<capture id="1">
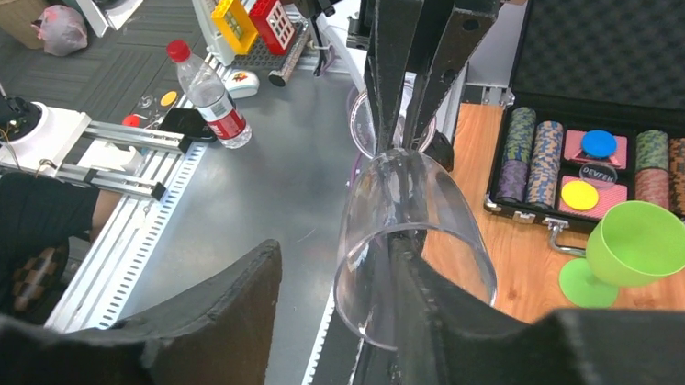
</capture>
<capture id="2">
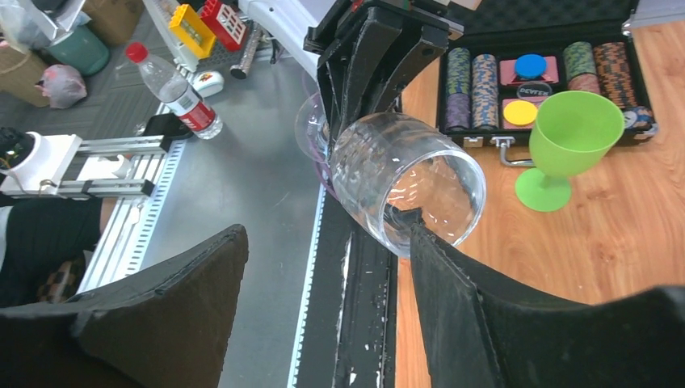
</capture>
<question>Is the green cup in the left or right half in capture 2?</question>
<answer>Right.</answer>
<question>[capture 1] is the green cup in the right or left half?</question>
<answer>Right.</answer>
